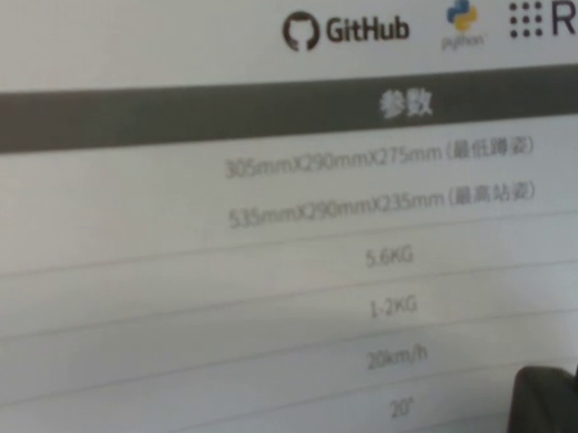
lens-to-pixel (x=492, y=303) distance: 0.124 m
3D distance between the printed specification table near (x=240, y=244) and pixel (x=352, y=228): 0.019 m
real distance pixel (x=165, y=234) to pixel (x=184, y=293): 0.010 m
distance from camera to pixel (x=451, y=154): 0.121 m
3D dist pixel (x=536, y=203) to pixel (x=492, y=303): 0.018 m
